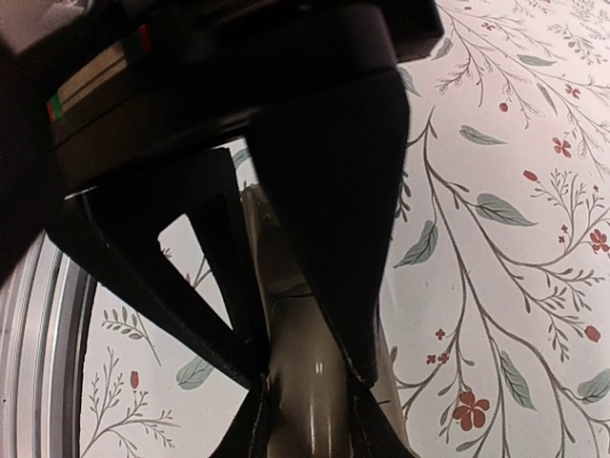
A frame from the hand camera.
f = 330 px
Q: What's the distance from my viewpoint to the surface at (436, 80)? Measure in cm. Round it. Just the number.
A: 18
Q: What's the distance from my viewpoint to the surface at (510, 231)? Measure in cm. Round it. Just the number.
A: 13
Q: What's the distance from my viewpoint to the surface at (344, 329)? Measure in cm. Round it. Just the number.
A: 6
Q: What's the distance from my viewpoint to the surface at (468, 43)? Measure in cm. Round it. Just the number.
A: 19
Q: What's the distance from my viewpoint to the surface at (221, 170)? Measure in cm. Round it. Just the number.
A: 10
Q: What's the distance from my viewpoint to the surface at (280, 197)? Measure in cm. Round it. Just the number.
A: 5
